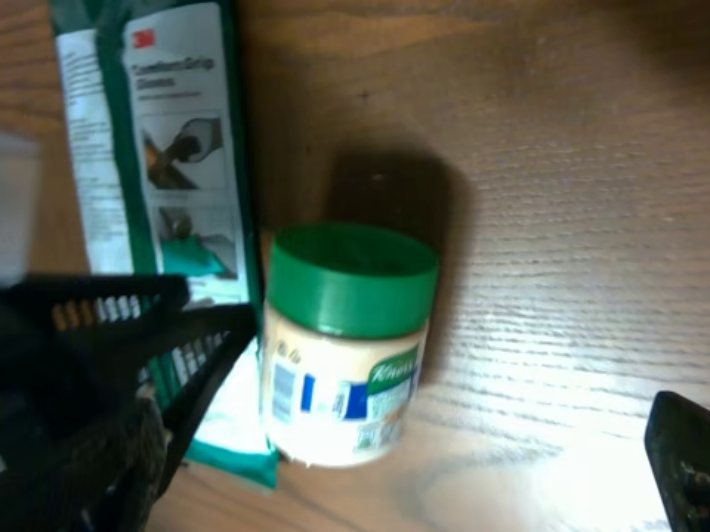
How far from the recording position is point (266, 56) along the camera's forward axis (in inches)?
9.05

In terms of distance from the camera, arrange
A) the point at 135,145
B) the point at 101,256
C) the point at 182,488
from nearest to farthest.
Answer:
the point at 135,145, the point at 101,256, the point at 182,488

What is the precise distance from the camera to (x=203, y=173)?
0.250 metres

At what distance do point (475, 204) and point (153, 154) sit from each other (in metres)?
0.171

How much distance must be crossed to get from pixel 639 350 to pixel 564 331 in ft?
0.094

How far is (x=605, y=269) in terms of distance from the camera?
0.177m

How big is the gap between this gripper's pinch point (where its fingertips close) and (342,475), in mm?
196

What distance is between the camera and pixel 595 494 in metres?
0.201

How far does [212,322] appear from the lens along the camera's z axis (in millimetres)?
189

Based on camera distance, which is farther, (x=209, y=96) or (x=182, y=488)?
(x=182, y=488)

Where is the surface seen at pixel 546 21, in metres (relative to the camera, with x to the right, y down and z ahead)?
(0.070, -0.089, 0.168)

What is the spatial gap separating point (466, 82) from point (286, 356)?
12.7 centimetres

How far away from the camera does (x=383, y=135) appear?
0.210 m

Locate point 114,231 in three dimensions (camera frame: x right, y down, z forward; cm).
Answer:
(-13.9, -2.0, 29.2)

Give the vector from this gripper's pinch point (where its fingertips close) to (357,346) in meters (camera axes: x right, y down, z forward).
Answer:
(-0.007, -0.007, 0.071)

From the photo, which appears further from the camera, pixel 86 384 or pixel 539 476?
pixel 539 476

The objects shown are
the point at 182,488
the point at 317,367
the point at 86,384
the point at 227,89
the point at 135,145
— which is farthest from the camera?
the point at 182,488

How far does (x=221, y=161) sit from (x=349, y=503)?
200 mm

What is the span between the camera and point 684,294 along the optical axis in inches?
6.52

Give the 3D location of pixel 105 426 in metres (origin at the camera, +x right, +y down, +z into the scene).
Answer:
(-0.041, 0.027, 0.083)

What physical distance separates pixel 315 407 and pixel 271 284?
0.047 m

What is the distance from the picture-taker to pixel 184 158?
0.252 metres

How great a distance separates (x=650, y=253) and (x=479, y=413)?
10.3 cm

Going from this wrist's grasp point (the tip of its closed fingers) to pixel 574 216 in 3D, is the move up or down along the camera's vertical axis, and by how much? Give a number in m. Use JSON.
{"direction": "up", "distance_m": 0.054}

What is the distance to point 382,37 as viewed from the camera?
0.200 metres

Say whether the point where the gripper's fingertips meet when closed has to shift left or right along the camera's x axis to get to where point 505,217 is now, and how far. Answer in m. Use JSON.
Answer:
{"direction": "right", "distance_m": 0.054}
